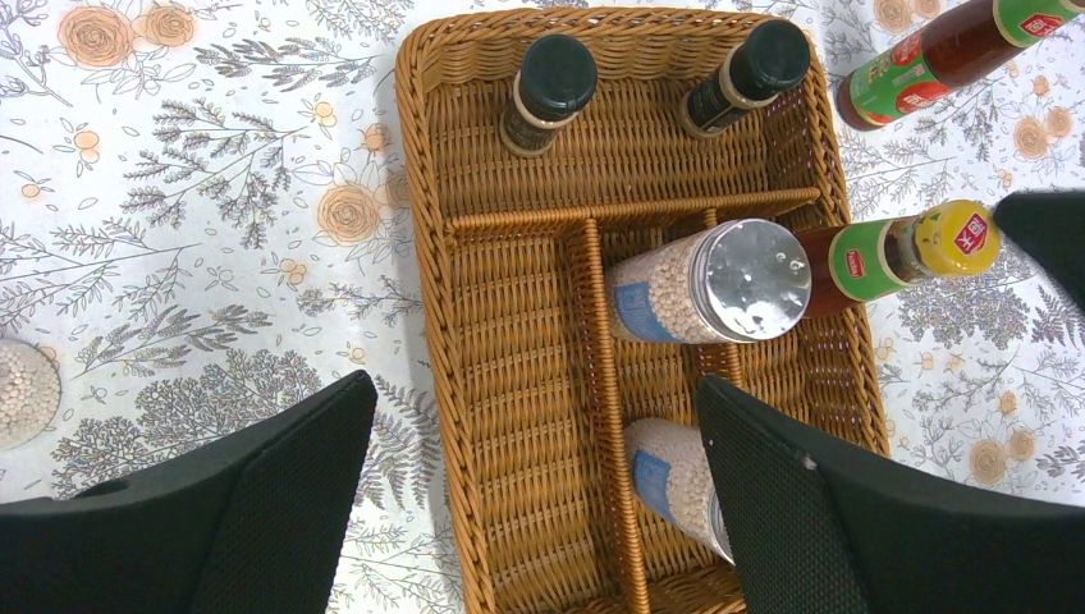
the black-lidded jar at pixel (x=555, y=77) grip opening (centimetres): 4
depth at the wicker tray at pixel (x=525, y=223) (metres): 0.33
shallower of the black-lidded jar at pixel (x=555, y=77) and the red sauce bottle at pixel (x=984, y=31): black-lidded jar
